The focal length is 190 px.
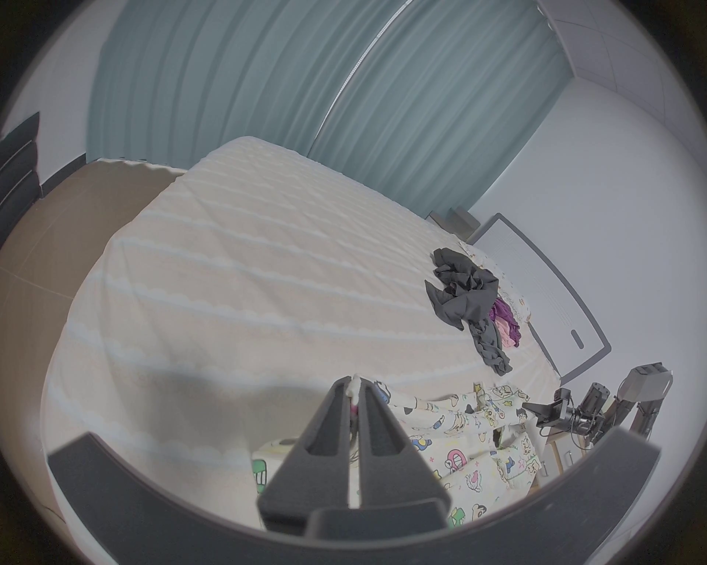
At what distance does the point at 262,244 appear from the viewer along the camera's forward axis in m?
0.308

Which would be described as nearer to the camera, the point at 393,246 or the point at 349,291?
the point at 349,291

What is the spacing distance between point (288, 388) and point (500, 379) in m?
0.562

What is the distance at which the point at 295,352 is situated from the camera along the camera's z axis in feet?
0.713

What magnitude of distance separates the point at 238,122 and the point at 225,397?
1.362 meters

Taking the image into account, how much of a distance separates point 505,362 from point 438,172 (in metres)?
1.541

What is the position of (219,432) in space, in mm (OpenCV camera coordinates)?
(-119, 135, 121)

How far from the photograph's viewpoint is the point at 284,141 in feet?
3.168

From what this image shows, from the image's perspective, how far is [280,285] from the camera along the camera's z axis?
0.271 meters

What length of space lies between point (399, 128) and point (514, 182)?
4.136ft

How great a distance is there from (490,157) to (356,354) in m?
2.067

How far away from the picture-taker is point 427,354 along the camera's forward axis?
0.340 m

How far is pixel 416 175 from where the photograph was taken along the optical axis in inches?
54.11

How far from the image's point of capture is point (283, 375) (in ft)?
0.628

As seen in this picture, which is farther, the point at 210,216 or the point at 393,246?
the point at 393,246

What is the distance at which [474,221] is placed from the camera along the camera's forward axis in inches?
65.44

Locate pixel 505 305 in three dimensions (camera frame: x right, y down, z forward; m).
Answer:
(0.629, 0.092, 0.653)

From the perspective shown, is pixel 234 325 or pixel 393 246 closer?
pixel 234 325

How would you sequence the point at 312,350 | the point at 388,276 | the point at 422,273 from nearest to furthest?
the point at 312,350
the point at 388,276
the point at 422,273

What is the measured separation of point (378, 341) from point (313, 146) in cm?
124.7

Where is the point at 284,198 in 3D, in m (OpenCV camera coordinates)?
(-0.176, -0.216, 0.450)

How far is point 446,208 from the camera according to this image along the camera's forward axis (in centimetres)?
175.6

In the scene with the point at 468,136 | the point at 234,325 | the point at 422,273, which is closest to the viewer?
the point at 234,325
